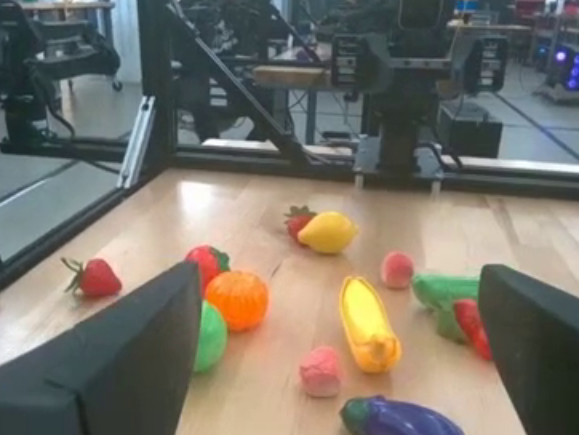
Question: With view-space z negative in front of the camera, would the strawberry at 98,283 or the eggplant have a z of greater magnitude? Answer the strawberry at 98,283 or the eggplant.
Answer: the strawberry

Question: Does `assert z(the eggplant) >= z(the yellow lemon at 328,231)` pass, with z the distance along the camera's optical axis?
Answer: no

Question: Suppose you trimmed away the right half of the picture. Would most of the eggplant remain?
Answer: no

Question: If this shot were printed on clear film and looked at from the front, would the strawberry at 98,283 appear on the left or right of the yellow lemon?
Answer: left

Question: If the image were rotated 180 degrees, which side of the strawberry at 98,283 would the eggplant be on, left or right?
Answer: left

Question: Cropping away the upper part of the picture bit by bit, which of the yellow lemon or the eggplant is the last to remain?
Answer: the eggplant

